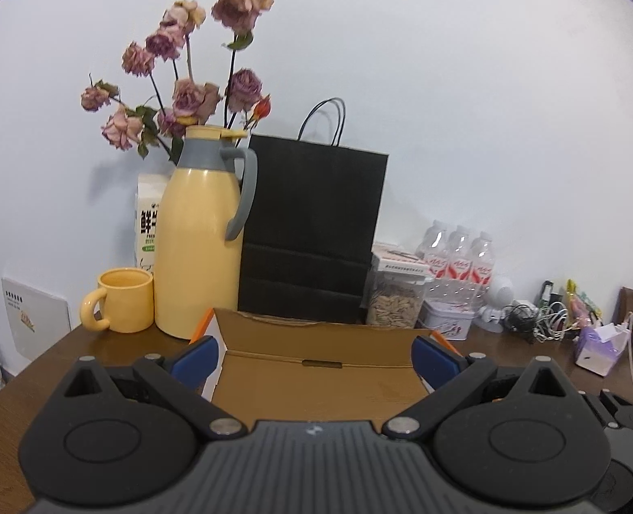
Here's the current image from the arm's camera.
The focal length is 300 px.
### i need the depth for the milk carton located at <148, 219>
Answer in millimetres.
459 millimetres

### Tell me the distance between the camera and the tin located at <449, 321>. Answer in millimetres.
554 millimetres

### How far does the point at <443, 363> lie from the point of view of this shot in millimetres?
108 millimetres

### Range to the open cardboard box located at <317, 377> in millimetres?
391 millimetres

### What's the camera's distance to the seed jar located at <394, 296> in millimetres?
549 millimetres

